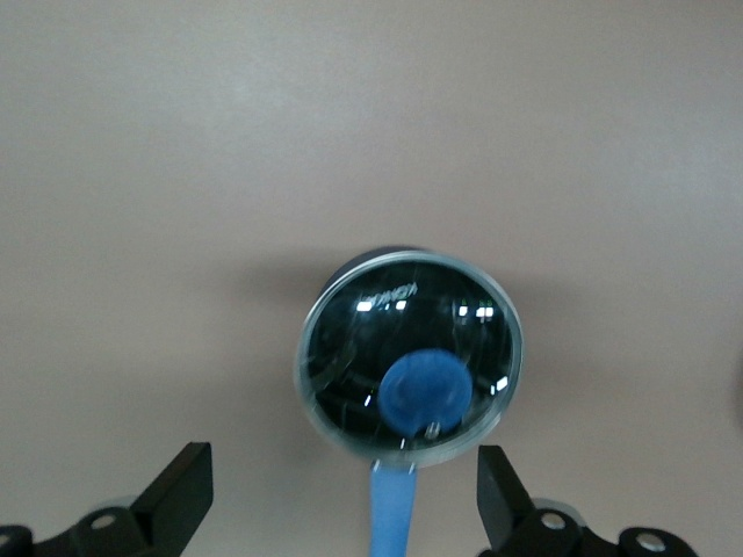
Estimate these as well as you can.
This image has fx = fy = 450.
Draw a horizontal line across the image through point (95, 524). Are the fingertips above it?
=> yes
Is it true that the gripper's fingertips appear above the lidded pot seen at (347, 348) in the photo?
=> no
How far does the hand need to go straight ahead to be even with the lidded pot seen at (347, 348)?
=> 16.8 cm
